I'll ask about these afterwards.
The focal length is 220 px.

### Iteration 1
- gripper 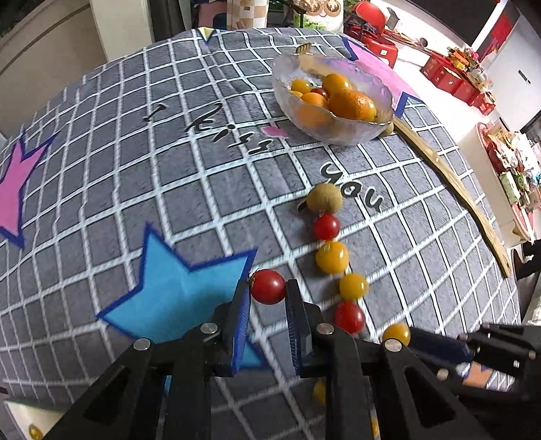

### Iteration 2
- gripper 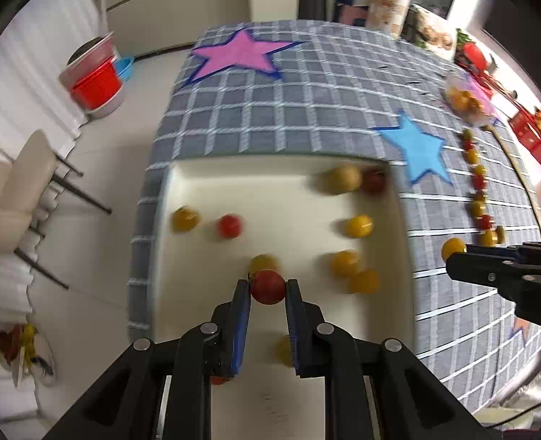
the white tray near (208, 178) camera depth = 21.0 centimeters
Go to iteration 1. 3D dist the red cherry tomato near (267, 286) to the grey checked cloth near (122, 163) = 17.0 centimeters
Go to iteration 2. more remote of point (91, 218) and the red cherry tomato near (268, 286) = Point (91, 218)
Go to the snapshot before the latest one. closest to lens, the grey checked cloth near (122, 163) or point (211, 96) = The grey checked cloth near (122, 163)
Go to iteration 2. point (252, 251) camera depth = 18.6 centimeters
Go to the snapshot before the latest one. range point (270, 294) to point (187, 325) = 6.8 centimeters
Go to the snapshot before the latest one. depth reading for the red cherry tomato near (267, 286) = 11.3 centimeters
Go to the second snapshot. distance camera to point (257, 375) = 14.9 centimeters
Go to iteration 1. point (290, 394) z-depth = 12.0 centimeters
